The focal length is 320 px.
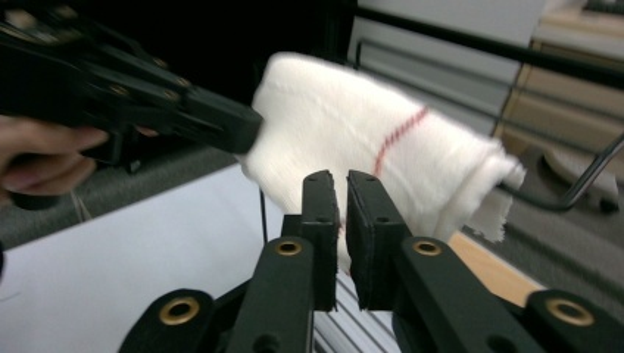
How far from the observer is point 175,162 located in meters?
1.647

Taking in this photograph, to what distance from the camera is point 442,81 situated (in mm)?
1385

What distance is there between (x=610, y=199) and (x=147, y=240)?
1784 mm

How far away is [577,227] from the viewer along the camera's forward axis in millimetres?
1325

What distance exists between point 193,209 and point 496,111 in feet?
4.062

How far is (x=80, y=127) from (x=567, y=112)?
1.408 m

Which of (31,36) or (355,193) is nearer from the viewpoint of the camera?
(355,193)

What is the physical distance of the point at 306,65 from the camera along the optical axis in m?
0.171

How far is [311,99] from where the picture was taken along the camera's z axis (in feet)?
0.538

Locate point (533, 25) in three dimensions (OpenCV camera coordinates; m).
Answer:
(0.731, -0.496, 1.045)

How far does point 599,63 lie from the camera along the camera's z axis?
74.4cm

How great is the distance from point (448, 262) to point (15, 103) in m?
0.166

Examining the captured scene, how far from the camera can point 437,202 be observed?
11.9cm

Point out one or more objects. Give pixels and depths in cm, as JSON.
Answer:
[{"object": "cloth", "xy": [368, 140], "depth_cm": 14.1}]

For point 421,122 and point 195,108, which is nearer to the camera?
point 421,122

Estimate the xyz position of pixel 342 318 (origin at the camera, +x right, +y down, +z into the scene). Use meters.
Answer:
(0.034, 0.156, 0.349)

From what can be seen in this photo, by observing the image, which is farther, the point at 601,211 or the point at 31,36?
the point at 601,211

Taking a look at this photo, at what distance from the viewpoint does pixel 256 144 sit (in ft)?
0.599
